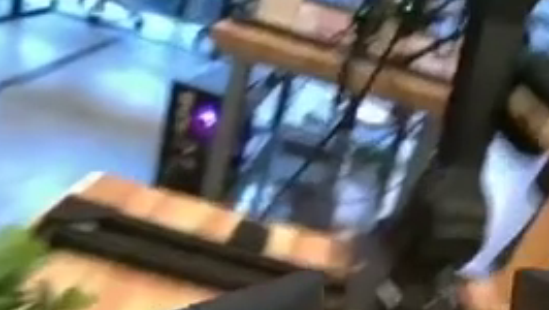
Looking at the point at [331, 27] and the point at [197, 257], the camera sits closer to the point at [197, 257].
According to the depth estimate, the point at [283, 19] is 2.12 m from the camera.
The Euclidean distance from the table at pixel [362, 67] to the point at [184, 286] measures 1.29 m.
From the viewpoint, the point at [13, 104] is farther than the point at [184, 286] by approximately 2.62 m.
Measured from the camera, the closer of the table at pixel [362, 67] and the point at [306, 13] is the table at pixel [362, 67].
